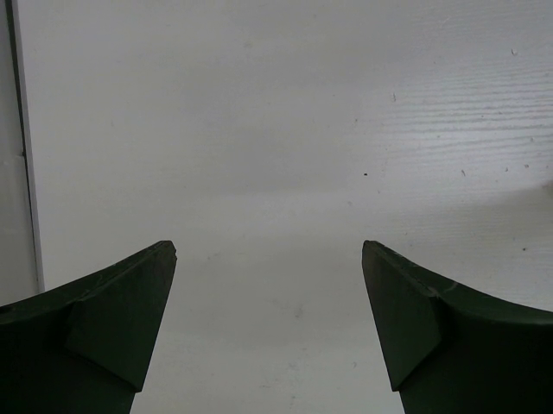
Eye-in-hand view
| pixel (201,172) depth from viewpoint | 31.3 cm |
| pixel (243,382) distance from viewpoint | 31.9 cm |
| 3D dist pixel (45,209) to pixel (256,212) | 23.8 cm |
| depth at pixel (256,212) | 30.4 cm |
